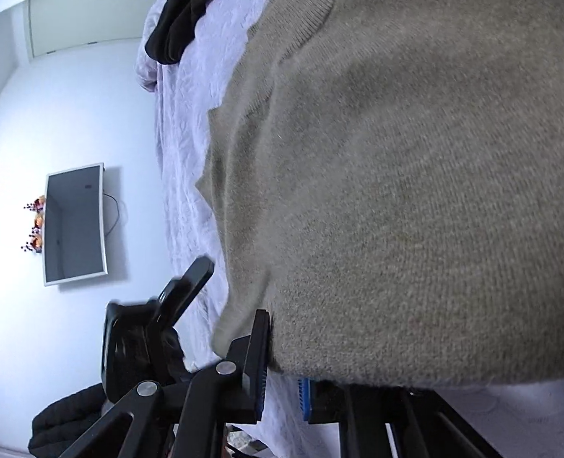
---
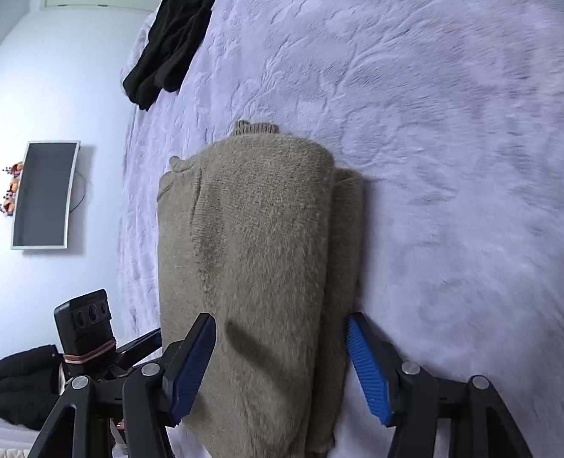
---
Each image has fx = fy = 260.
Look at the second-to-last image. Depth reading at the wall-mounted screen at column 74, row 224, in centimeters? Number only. 116.3
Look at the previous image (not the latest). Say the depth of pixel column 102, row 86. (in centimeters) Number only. 159.7
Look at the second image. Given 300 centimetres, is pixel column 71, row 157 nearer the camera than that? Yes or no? Yes
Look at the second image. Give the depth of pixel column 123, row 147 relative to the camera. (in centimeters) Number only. 156.6
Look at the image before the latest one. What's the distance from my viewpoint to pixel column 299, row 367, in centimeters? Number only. 8.5
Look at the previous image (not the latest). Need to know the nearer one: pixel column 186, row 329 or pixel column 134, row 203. pixel column 186, row 329
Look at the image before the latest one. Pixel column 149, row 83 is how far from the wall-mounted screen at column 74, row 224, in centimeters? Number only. 93.2
